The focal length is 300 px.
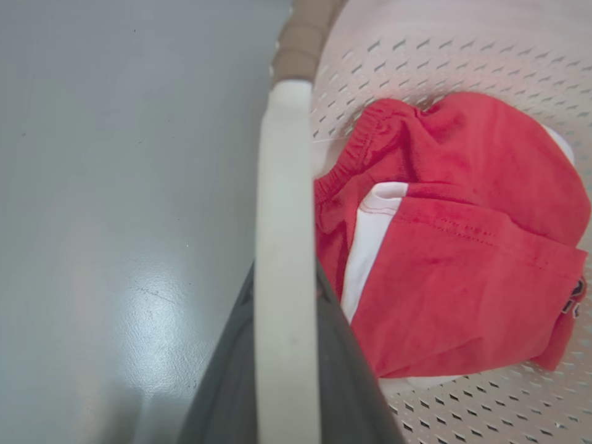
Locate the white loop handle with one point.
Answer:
(283, 185)

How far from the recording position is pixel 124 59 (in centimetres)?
24.2

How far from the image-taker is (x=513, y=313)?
0.644ft

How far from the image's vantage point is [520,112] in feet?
0.69

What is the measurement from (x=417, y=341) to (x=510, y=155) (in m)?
0.14

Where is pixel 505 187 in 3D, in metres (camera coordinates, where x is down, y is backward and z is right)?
(-0.024, -0.209, 0.146)

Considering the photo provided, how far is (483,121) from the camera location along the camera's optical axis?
20.0 centimetres

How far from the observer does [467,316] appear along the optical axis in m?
0.18

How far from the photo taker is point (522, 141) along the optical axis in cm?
20.9

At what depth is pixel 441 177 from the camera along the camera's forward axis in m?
0.19

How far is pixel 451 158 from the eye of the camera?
189 millimetres

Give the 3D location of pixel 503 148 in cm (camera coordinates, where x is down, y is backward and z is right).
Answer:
(-5.2, -20.8, 14.5)
